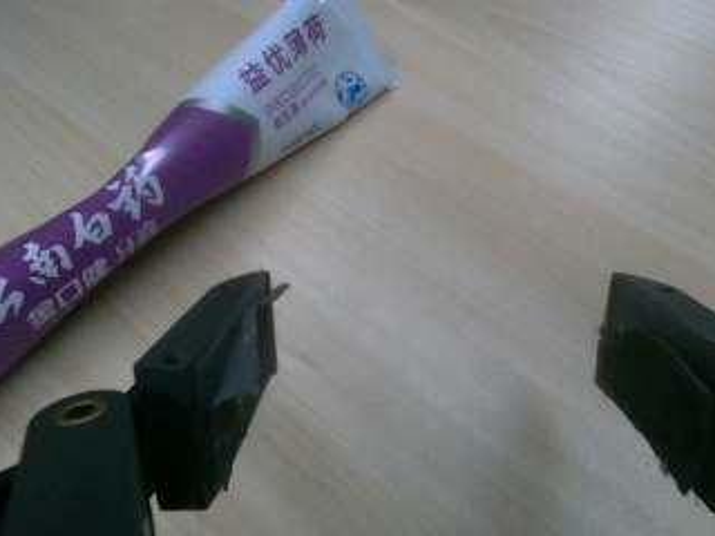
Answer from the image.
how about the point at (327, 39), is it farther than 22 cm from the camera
no
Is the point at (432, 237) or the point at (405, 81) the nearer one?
the point at (432, 237)
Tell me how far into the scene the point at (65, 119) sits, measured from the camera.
18.2 cm
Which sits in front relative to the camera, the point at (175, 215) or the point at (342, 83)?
the point at (175, 215)
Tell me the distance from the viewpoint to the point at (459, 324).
13.8 cm
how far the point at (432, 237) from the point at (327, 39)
7.4 cm
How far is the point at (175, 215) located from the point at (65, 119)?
8.3 cm
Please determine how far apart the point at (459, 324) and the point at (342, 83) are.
9.1 cm
